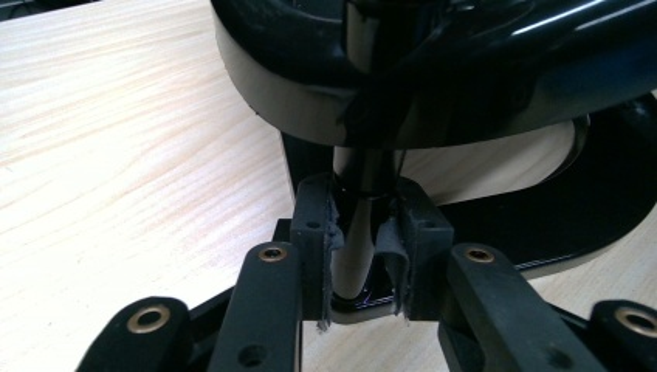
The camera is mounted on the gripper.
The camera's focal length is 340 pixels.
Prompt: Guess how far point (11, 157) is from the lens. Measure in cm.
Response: 18.8

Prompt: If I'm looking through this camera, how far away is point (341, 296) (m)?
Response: 0.113

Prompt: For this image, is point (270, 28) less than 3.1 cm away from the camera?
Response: no

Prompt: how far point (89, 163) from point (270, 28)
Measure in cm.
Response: 17.6

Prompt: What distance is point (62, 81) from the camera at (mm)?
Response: 234

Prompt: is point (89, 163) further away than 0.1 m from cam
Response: yes

